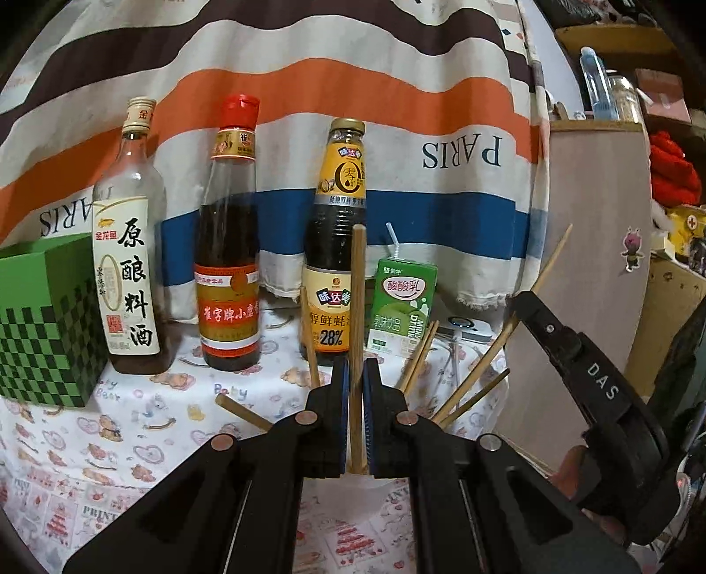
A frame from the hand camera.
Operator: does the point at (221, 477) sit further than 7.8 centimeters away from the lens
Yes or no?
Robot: no
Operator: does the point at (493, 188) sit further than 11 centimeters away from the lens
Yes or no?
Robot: yes
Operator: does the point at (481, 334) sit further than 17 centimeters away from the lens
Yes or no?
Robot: yes
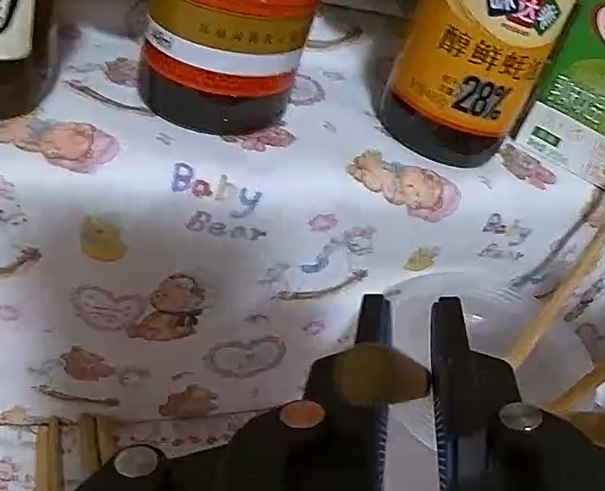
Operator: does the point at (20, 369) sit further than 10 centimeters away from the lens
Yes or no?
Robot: yes
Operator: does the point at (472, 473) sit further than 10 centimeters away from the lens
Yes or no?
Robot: no
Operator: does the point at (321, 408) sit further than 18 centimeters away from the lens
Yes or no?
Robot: no
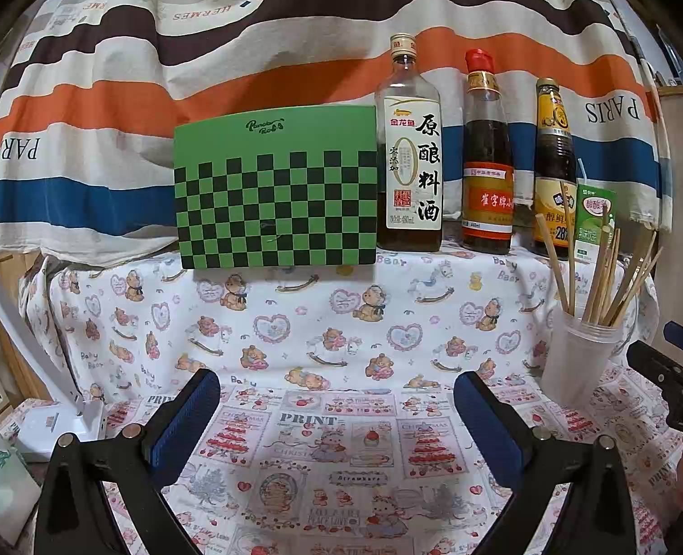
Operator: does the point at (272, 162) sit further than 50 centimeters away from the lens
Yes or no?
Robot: no
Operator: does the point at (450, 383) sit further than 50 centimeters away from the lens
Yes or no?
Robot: no
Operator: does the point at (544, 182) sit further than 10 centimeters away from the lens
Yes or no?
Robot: yes
